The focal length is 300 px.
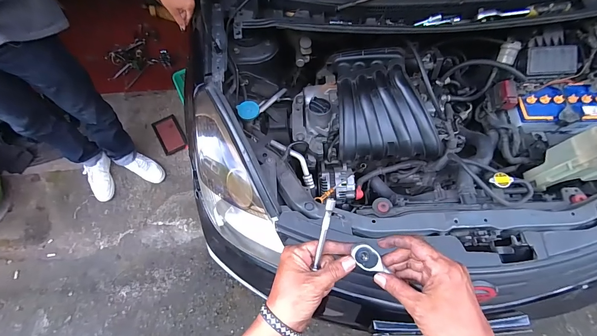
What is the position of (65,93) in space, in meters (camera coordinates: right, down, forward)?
(-0.856, -0.273, 1.098)

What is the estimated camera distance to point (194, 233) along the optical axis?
1.544 metres

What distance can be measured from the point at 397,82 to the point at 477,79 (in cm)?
41.3

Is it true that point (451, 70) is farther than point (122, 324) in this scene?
No

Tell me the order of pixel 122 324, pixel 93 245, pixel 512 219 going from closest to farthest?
pixel 512 219, pixel 122 324, pixel 93 245

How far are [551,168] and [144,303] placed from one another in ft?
5.511

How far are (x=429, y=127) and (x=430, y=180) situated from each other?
11.78 inches

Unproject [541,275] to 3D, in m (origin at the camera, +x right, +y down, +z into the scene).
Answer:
(0.614, 0.271, 0.754)

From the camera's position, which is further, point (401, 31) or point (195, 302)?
point (195, 302)

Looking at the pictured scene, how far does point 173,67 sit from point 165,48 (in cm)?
20.5

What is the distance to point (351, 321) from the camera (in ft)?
3.592

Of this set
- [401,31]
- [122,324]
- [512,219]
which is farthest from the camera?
[122,324]

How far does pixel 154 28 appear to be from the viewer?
2.100m

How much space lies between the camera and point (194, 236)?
154.0 cm

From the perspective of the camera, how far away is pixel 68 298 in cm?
144.0

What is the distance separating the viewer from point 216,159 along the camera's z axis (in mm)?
879

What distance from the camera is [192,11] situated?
86.7cm

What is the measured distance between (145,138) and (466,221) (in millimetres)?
1726

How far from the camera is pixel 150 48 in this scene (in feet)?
6.863

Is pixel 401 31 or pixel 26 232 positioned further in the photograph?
pixel 26 232

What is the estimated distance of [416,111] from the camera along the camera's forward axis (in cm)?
86.8

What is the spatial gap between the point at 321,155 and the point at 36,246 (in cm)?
162.4

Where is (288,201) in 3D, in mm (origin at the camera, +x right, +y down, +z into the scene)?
(-28, 93, 823)
